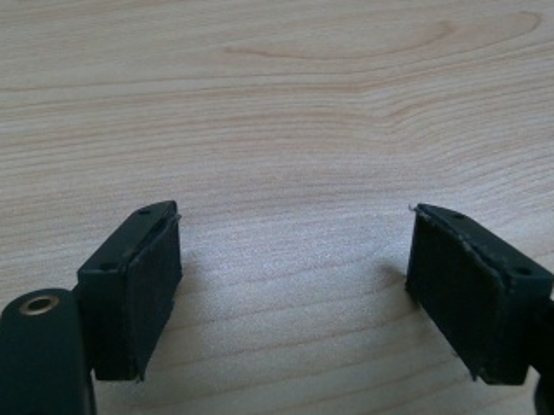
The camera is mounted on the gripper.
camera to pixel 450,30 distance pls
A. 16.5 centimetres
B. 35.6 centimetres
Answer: A
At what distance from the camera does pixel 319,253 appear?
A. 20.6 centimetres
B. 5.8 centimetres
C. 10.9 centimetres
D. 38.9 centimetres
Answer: C
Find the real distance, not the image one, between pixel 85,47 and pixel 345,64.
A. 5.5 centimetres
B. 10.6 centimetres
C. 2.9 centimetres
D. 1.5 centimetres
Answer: B
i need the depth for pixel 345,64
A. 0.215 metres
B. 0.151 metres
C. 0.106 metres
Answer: B
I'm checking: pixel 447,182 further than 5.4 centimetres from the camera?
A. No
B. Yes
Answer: B
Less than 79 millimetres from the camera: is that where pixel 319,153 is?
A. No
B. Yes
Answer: A
